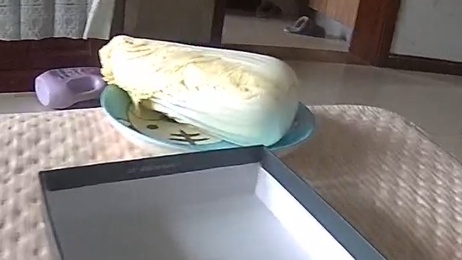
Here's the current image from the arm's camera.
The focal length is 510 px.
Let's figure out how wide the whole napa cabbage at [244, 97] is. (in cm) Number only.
7.1
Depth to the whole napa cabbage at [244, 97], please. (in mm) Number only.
425
